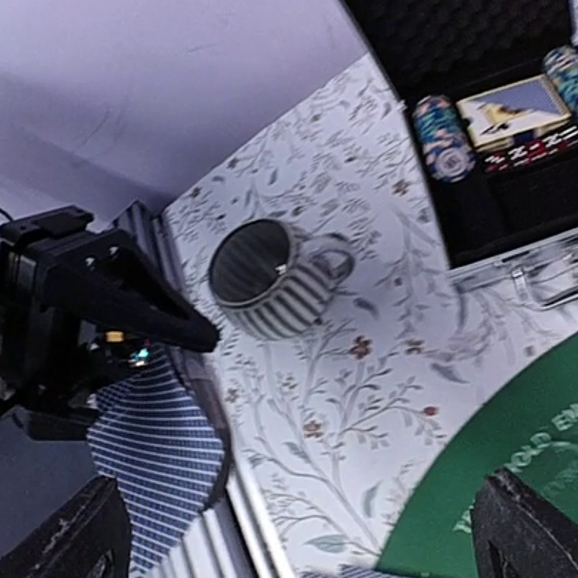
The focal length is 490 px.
The open black case near 507,114: left or right of the hand?
Right

Robot, how far up or down in your own frame do you need to shift to line up with the open black case near 507,114? [metres]
Up: 0.031 m

Going 0.2 m along the direction the fingers point: short of the open black case near 507,114 still?
Yes

